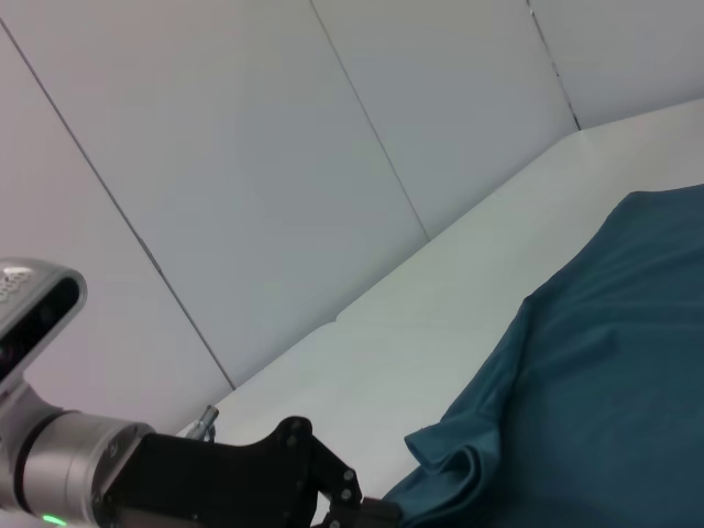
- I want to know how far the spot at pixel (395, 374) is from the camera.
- 67.2 centimetres
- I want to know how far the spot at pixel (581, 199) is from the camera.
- 85.9 centimetres
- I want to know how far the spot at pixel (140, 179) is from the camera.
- 82.4 centimetres
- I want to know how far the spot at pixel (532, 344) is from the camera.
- 55.9 centimetres
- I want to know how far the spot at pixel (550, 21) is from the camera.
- 111.6 centimetres
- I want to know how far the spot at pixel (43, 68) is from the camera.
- 76.2 centimetres
